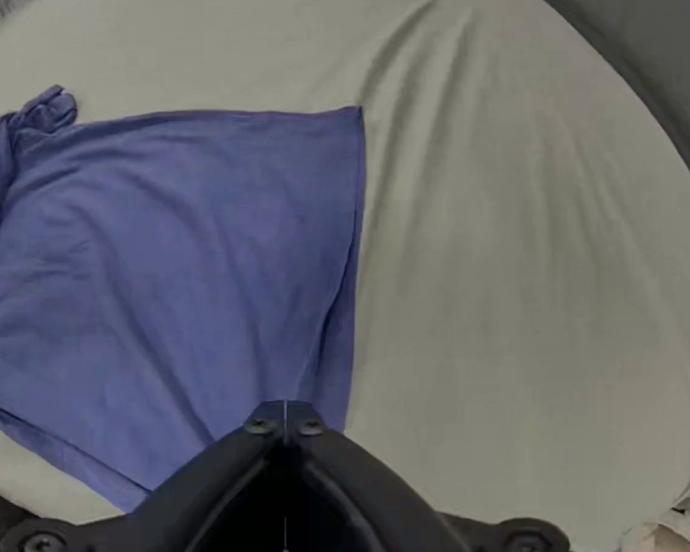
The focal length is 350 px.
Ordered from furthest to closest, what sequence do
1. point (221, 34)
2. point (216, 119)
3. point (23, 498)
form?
point (221, 34) > point (216, 119) > point (23, 498)

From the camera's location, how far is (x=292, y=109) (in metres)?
0.336

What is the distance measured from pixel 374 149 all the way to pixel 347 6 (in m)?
0.367

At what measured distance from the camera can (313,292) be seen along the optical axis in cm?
24.6

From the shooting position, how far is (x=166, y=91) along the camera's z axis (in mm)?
350

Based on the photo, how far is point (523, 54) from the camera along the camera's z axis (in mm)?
443

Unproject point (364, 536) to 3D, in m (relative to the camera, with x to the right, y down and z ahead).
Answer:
(0.009, 0.079, 0.088)

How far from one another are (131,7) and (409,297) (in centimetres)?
81.9

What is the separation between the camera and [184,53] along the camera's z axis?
1.292 feet

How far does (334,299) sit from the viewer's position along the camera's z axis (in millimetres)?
246

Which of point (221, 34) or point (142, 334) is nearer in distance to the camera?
point (142, 334)

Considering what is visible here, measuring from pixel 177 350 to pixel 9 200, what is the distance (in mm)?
292

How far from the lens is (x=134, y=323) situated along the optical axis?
0.734ft

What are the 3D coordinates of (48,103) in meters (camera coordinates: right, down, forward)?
(-0.370, -0.220, 0.296)

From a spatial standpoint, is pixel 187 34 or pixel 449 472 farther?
pixel 187 34

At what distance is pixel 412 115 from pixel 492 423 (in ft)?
0.972

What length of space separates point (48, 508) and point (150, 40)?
2.107 ft

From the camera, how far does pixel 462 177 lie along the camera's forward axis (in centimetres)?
30.7

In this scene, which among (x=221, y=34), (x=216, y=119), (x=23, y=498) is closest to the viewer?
(x=23, y=498)

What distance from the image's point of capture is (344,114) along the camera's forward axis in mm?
331

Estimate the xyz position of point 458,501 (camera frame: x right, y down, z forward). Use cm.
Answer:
(7.9, 14.6, 19.4)

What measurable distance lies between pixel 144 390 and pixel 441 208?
27.1 centimetres

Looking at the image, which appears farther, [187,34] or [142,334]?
[187,34]
